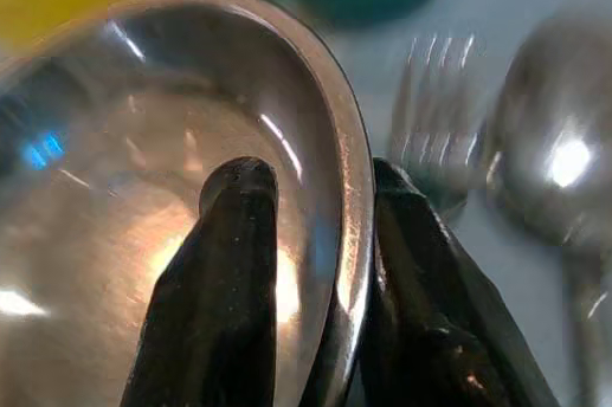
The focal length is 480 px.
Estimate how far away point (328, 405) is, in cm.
6.3
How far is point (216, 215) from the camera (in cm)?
7.5
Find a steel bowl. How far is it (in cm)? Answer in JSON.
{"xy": [31, 233], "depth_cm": 16.0}
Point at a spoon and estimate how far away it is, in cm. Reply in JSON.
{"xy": [560, 146], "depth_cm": 11.7}
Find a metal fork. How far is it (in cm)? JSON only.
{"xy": [433, 139], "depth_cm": 14.0}
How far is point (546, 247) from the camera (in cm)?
10.8
